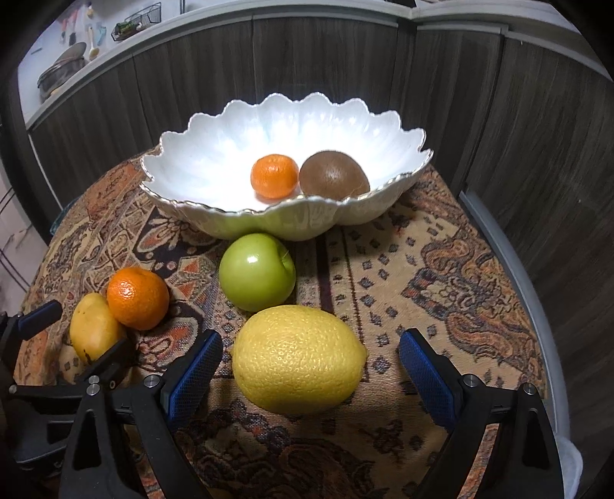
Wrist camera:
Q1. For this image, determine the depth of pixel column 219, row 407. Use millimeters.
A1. 110

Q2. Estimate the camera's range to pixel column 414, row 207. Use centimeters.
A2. 22.2

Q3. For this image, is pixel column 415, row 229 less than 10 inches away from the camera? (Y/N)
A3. Y.

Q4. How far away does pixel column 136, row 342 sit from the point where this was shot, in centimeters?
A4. 12.9

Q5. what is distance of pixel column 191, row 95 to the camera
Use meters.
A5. 0.517

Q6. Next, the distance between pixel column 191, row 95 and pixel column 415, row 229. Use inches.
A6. 29.1

